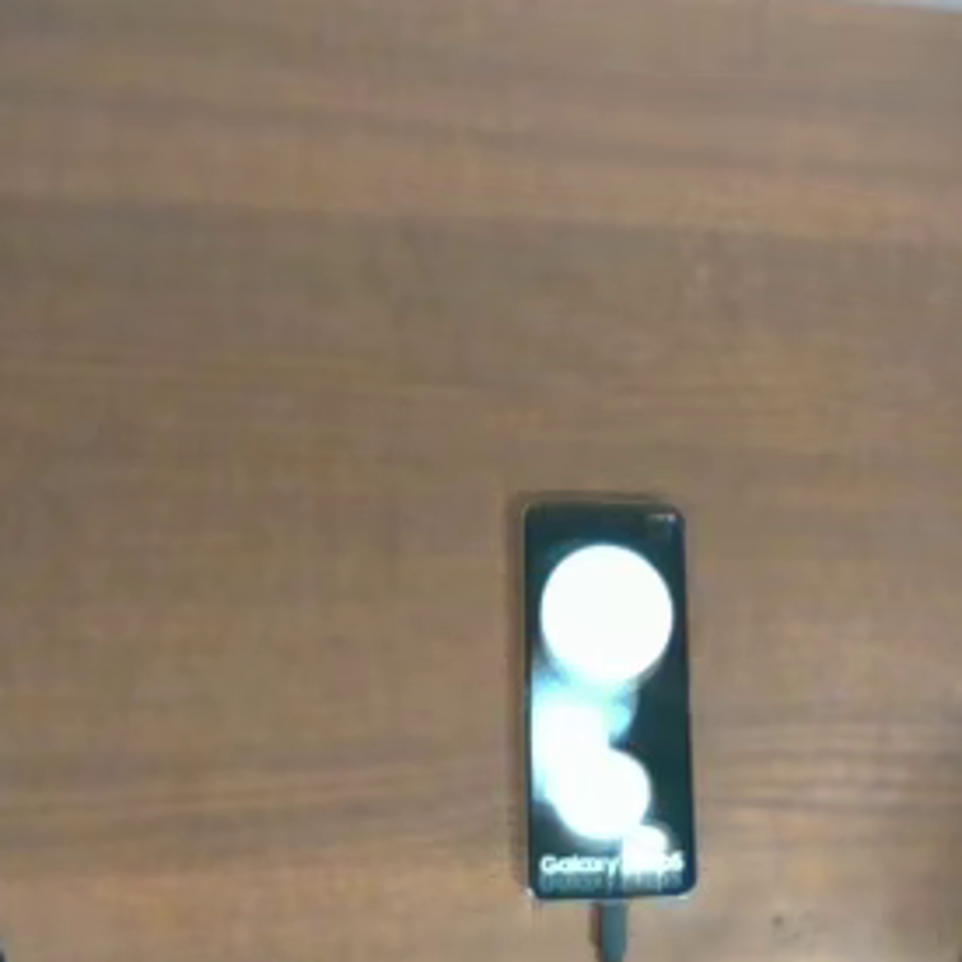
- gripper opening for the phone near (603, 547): 7 cm.
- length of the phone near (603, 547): 17 cm.
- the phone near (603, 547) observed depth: 48 cm.
